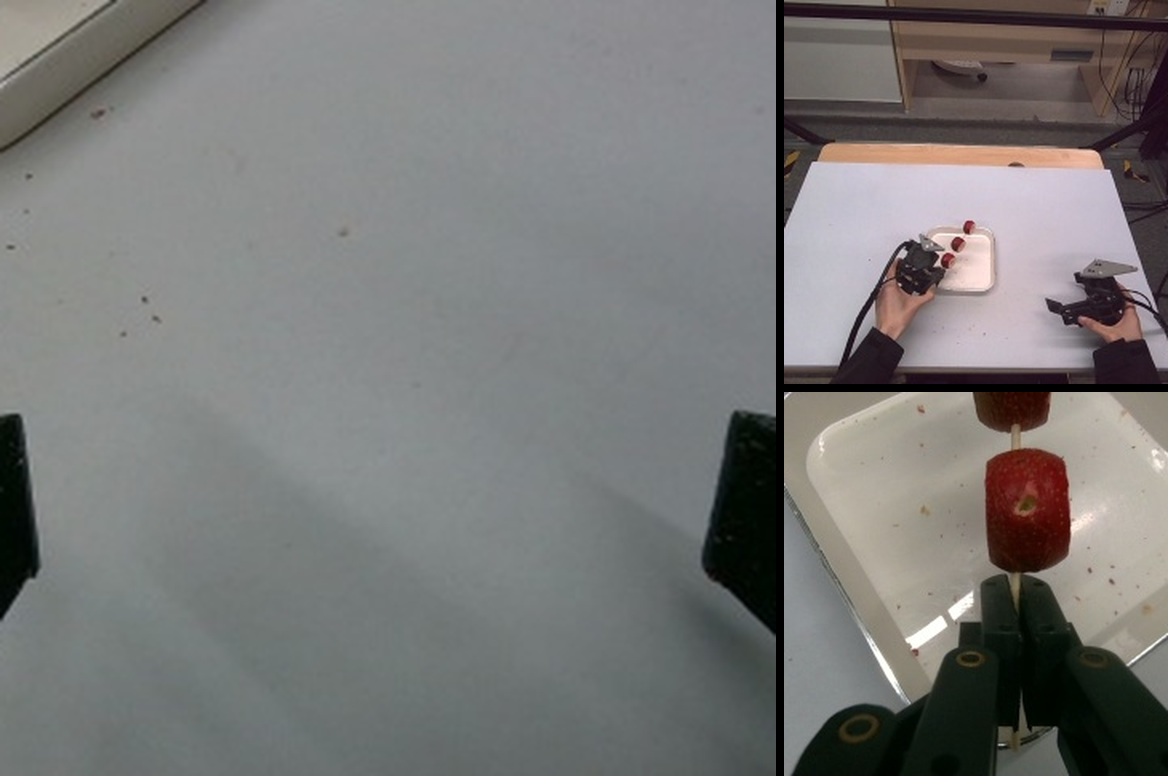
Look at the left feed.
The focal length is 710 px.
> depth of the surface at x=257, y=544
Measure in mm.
115
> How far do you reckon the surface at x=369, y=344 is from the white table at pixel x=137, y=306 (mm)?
50
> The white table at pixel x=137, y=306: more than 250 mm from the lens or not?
no
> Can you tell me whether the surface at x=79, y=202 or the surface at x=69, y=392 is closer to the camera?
surface at x=69, y=392
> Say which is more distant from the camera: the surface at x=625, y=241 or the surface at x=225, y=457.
surface at x=625, y=241
